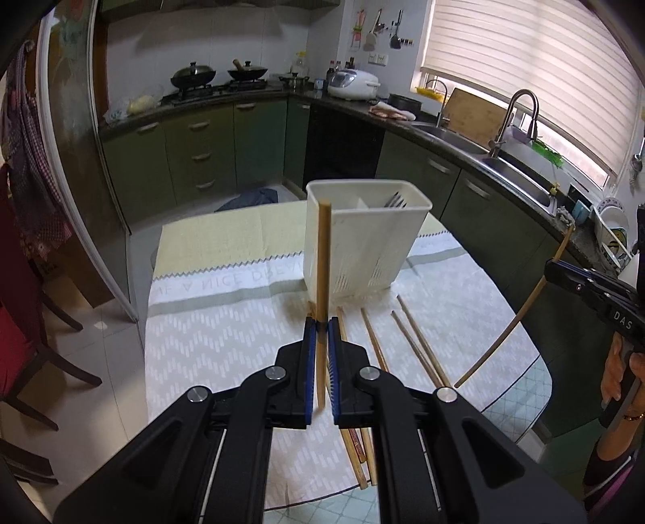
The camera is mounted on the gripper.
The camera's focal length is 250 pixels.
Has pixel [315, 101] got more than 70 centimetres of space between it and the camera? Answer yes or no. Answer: Yes
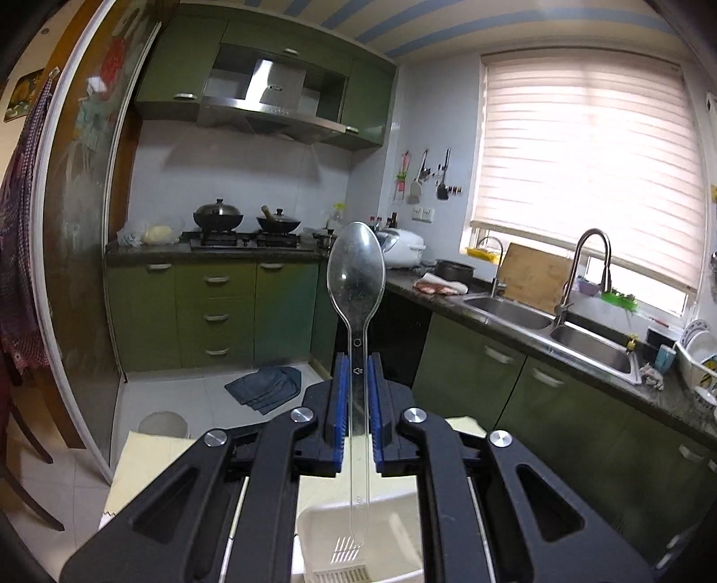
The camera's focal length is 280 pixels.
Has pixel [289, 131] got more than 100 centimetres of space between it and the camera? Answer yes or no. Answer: Yes
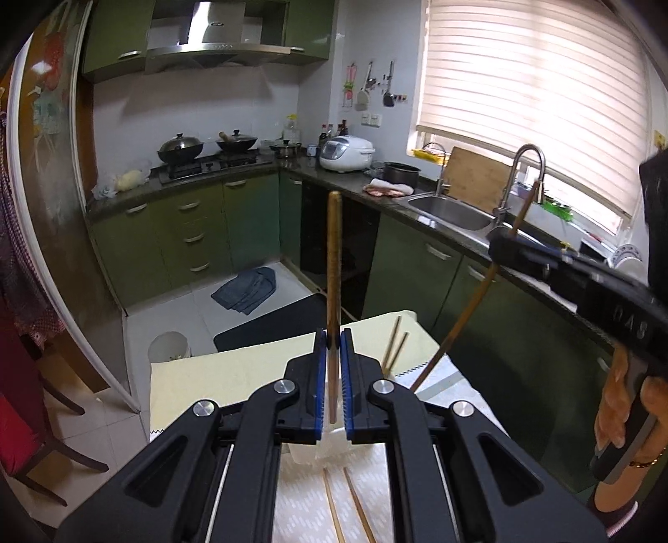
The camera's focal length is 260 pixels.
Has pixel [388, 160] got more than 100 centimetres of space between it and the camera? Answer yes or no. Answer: Yes
